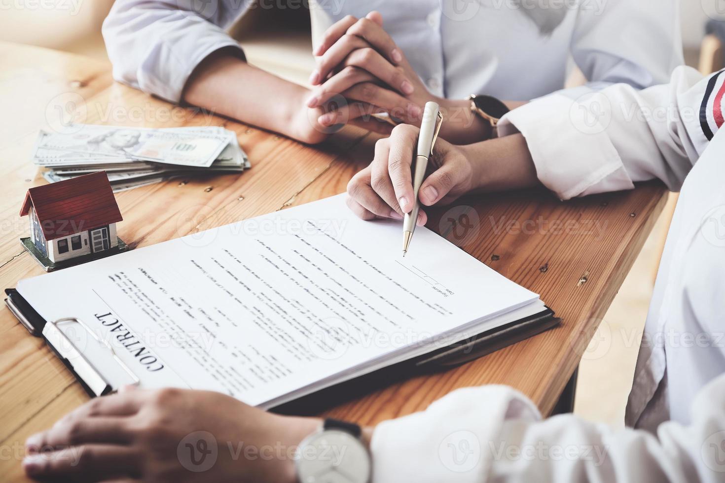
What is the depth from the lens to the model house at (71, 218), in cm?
64.4
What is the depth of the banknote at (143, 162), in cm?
84.1
